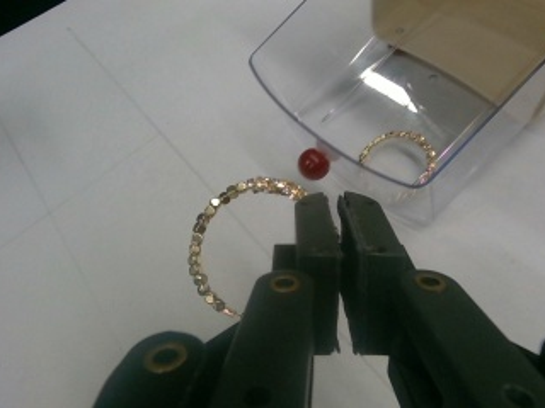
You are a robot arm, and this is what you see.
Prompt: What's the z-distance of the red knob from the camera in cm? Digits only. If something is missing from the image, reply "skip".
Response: 19

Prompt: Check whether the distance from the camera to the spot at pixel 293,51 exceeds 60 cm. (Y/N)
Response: N

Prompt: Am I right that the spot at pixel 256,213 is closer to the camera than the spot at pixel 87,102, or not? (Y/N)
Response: Y

